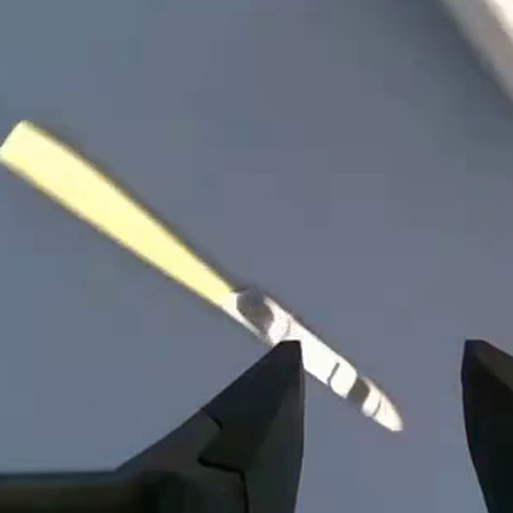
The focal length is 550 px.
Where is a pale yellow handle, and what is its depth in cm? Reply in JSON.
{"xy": [36, 156], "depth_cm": 23.0}
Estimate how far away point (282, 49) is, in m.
0.231
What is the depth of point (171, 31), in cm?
22.8
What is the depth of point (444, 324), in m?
0.259
